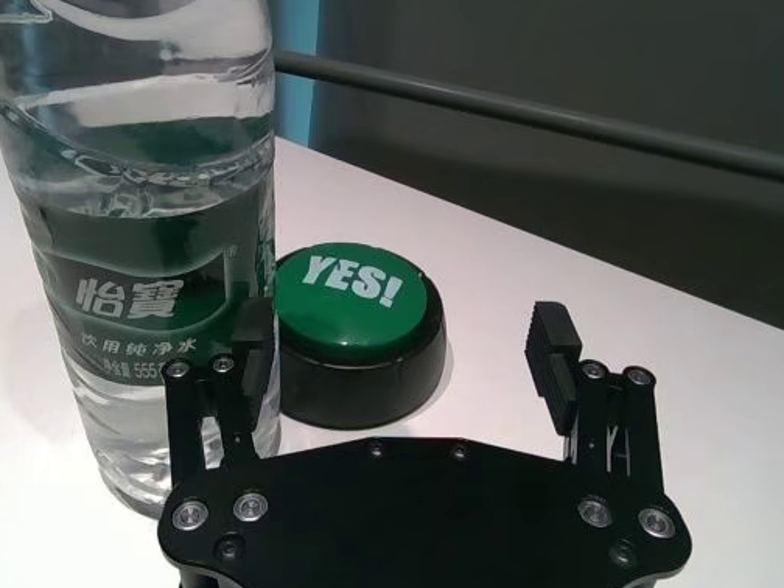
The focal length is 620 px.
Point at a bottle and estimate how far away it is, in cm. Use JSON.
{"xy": [120, 13], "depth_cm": 11.3}
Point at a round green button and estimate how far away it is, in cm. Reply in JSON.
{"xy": [352, 297], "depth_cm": 23.8}
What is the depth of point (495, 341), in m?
0.28
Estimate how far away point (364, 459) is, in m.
0.11
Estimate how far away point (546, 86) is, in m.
0.79
